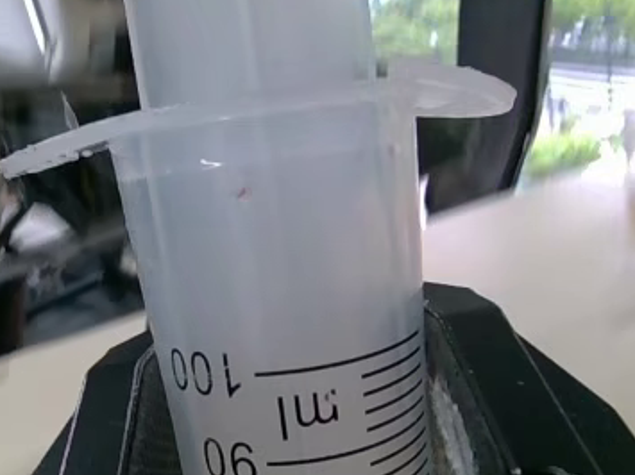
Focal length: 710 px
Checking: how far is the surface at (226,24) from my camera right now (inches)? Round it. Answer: 3 in
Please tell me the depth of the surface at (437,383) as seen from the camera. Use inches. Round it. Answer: 3 in
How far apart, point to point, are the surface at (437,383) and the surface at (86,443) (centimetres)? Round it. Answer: 4 cm
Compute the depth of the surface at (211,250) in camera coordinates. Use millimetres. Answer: 74 mm
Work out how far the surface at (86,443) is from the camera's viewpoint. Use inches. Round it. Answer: 3 in
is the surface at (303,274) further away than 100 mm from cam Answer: nope
